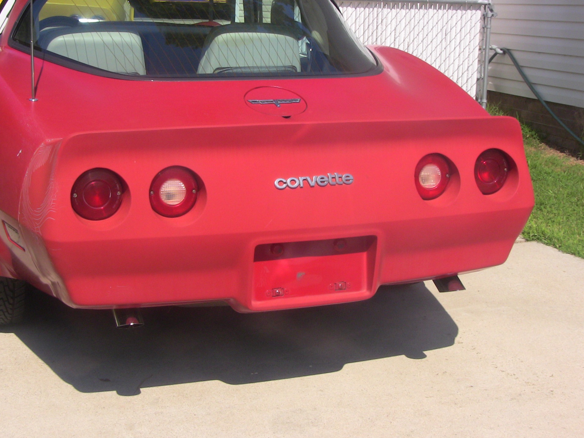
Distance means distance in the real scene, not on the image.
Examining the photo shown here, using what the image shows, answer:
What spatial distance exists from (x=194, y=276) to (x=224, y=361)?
0.78 meters

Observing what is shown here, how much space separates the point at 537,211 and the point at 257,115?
10.7 ft

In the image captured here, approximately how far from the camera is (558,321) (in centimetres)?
325

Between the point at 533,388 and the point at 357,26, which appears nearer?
the point at 533,388

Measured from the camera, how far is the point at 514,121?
2.47m

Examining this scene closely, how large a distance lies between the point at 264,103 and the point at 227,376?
1159mm

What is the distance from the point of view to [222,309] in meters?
3.39

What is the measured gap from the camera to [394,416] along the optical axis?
96.9 inches

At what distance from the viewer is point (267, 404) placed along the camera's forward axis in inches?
99.9

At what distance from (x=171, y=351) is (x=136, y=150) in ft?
3.93

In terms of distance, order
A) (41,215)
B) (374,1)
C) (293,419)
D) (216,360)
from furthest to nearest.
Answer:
(374,1) > (216,360) > (293,419) > (41,215)

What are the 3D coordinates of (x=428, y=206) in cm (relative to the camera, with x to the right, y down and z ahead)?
(50, -5, 237)

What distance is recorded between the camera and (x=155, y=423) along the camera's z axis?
7.91ft

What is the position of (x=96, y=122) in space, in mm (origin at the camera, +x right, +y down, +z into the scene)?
(-684, -339, 2255)

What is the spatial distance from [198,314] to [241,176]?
4.44ft

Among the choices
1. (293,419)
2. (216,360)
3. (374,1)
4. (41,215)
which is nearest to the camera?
(41,215)

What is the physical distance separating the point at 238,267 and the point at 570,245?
2871 mm

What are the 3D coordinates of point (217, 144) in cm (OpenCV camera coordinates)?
(-25, -25, 215)

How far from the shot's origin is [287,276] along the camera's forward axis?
234cm

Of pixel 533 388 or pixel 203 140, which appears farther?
pixel 533 388

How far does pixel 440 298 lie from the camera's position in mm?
3591

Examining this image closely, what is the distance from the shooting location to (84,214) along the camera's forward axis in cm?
206
